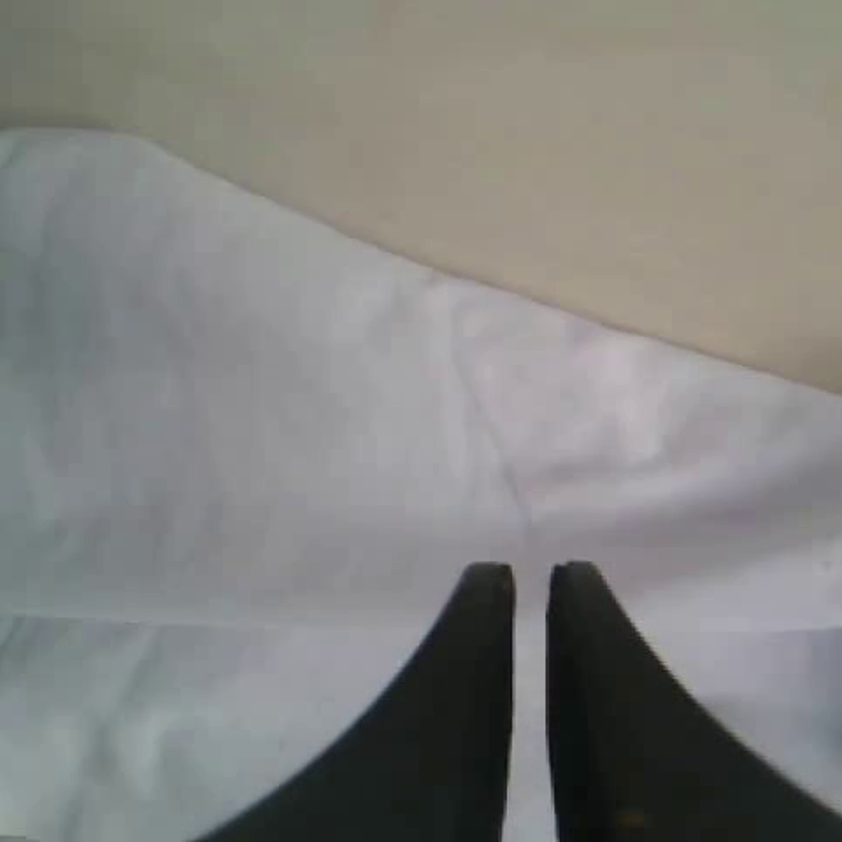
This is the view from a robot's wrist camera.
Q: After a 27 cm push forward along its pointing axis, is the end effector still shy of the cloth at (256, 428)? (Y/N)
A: N
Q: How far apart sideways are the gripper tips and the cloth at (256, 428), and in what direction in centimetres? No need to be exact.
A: Left 7 cm
